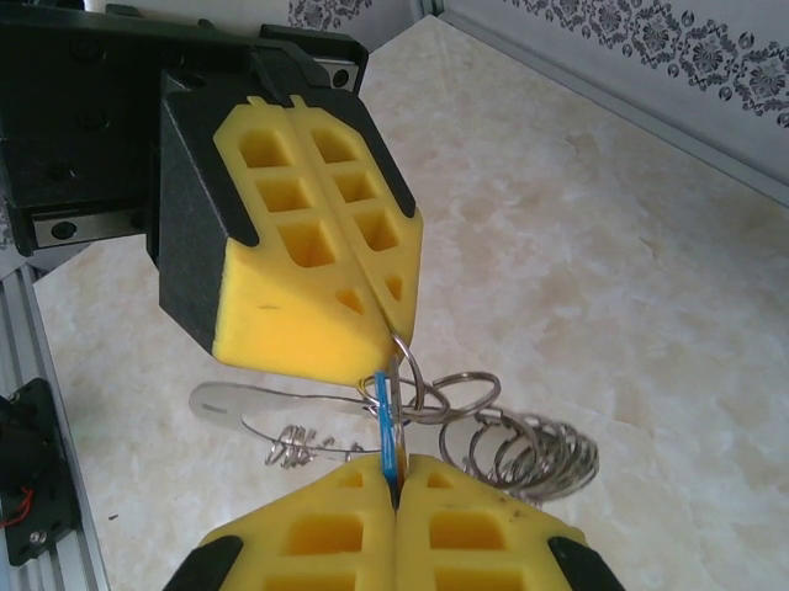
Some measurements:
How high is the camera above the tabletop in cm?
42.4 centimeters

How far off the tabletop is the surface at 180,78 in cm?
37.0 centimeters

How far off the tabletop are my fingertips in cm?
32.8 centimeters

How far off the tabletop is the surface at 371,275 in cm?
34.1 centimeters

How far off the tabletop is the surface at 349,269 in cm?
34.5 centimeters

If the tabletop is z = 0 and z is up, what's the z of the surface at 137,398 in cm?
0.0 centimeters

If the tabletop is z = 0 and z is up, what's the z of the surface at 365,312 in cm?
34.2 centimeters

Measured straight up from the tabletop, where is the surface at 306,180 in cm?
35.4 centimeters

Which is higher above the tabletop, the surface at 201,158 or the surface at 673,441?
the surface at 201,158

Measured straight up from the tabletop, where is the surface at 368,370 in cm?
33.2 centimeters

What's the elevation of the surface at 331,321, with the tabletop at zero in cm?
34.5 centimeters

